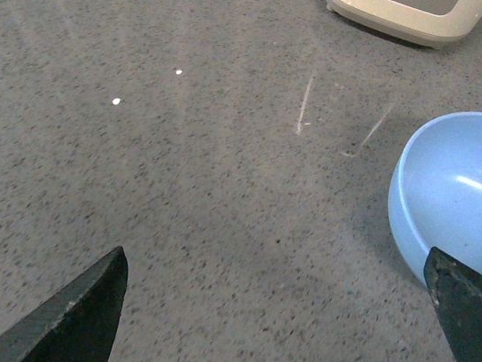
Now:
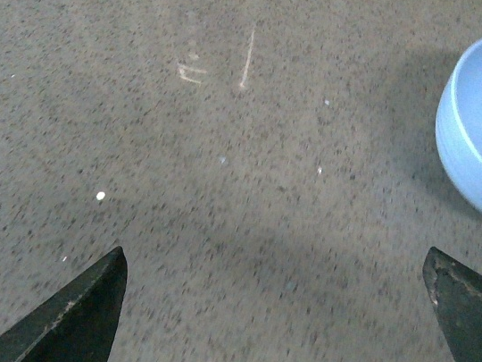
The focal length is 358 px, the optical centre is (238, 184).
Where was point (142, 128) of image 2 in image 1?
[332, 206]
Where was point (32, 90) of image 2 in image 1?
[227, 149]
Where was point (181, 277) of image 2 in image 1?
out of view
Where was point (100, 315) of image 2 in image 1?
on the gripper
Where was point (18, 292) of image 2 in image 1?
[226, 357]
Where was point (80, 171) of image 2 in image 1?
[278, 240]
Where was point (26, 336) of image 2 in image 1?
on the gripper
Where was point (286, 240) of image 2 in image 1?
out of view
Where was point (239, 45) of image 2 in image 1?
hidden
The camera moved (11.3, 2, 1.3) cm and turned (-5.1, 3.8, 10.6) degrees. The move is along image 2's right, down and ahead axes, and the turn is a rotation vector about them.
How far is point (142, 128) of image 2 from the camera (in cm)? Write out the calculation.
In image 1: (332, 206)
Lens distortion: small
With the camera's turn undone = (332, 206) rotated by (5.1, -3.8, -10.6) degrees = (307, 159)
Parallax in x = 307 − 142 = 165 px
Pixels from centre = 307 − 238 = 69 px
Depth = (focal length × move right − pixels from centre × move ahead) ÷ parallax = (358 × 11.3 − 69 × 1.3) ÷ 165 = (4045.4 − 89.7) ÷ 165 = 3955.7 ÷ 165 = 24.0 cm
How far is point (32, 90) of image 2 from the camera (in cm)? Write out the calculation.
In image 1: (227, 149)
Lens distortion: small
With the camera's turn undone = (227, 149) rotated by (5.1, -3.8, -10.6) degrees = (194, 121)
Parallax in x = 194 − 32 = 162 px
Pixels from centre = 194 − 238 = -44 px
Depth = (focal length × move right − pixels from centre × move ahead) ÷ parallax = (358 × 11.3 − (-44) × 1.3) ÷ 162 = (4045.4 − (-57.2)) ÷ 162 = 4102.6 ÷ 162 = 25.3 cm
